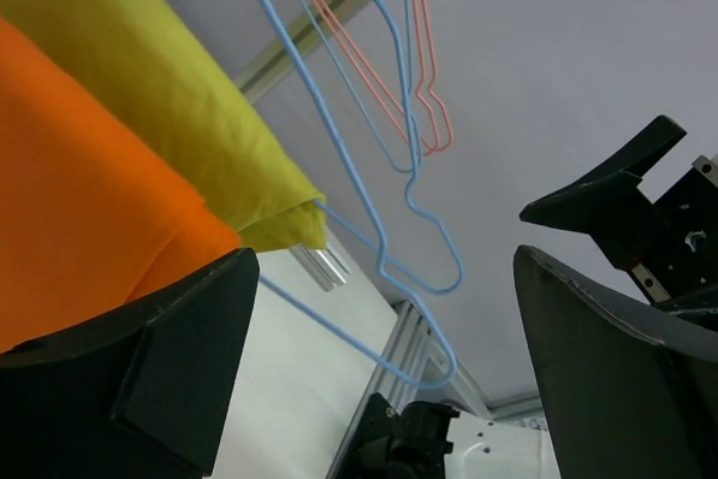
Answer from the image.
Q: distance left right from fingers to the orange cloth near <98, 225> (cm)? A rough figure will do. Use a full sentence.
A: Seen from the wrist camera, the orange cloth is offset from the fingertips by 15 centimeters left.
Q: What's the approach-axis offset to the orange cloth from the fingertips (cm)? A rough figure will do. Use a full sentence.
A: The along-axis distance from the fingertips to the orange cloth works out to 6 centimeters.
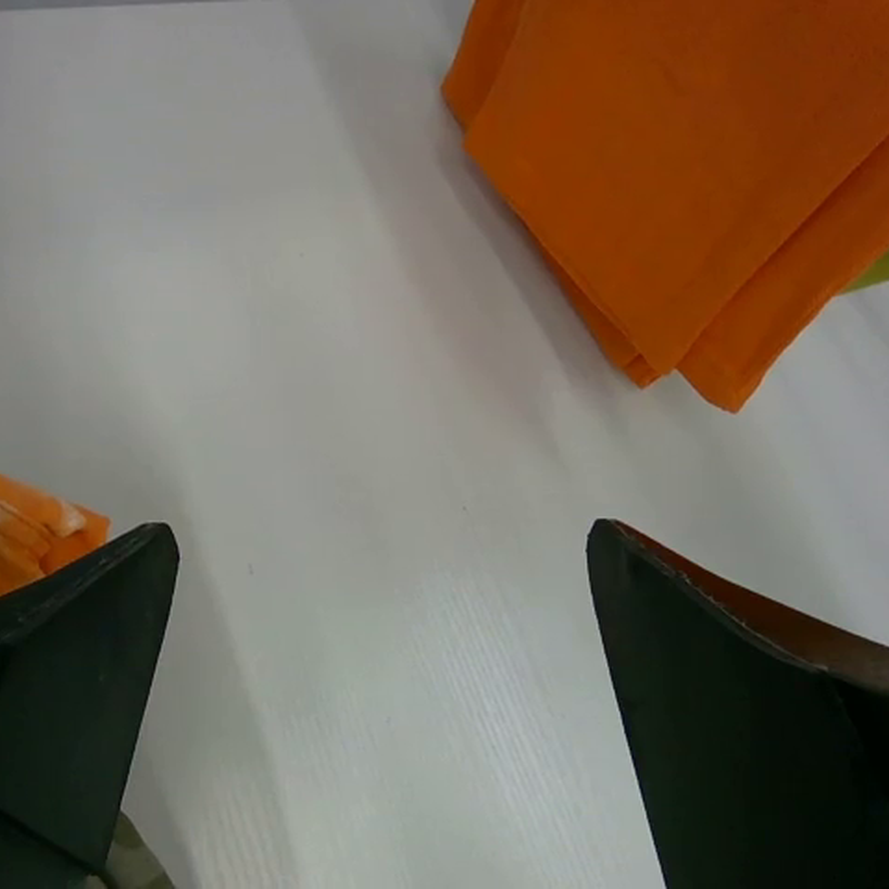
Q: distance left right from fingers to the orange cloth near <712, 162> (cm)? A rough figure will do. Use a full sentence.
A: Seen from the wrist camera, the orange cloth near <712, 162> is offset from the fingertips by 17 centimeters right.
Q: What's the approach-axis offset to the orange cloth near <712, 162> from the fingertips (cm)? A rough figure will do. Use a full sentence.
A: The along-axis distance from the fingertips to the orange cloth near <712, 162> works out to 27 centimeters.
